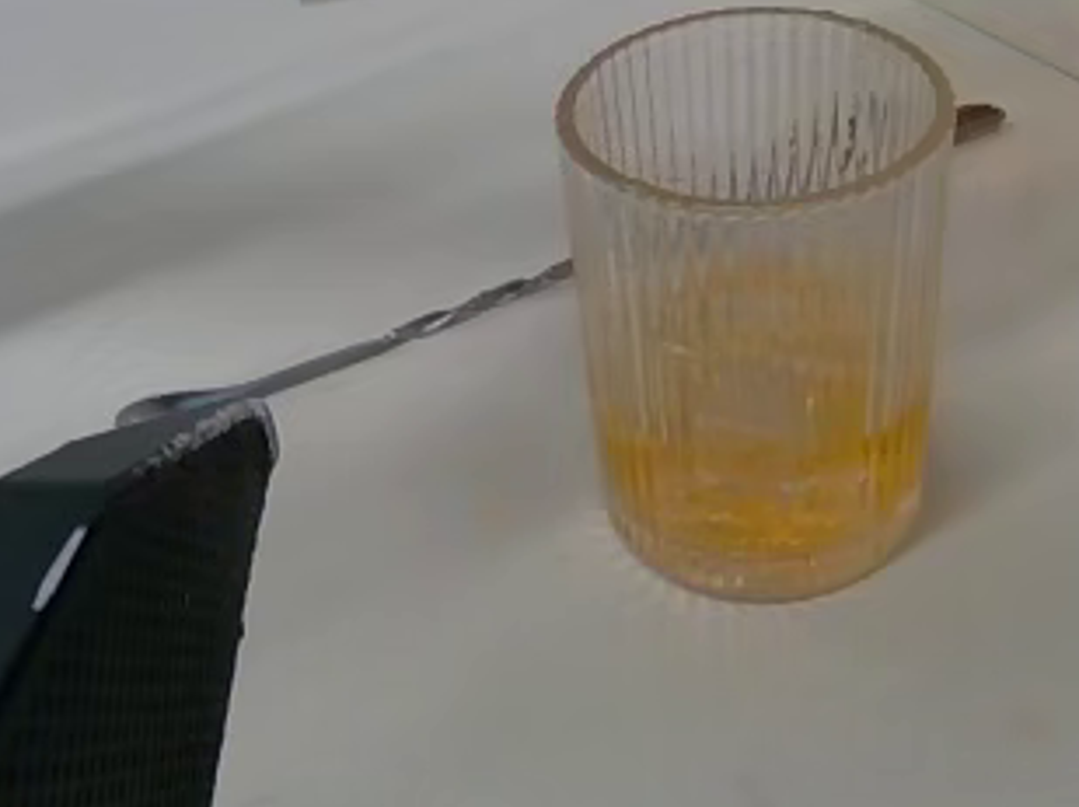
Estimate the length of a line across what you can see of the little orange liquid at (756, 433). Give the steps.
Actual size ≈ 6.1 cm
Edges: (598, 433), (923, 433)
Apparent size = 923 − 598 = 325 px
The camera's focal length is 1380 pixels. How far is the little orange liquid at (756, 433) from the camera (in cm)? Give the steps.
Depth = focal length × actual size / apparent size = 1380 × 6.1 / 325 = 25.9 cm
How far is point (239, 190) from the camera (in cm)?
39.1
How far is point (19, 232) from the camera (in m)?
0.381
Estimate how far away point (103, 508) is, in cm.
7.2
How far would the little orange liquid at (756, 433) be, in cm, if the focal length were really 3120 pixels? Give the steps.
Depth = focal length × actual size / apparent size = 3120 × 6.1 / 325 = 58.6 cm
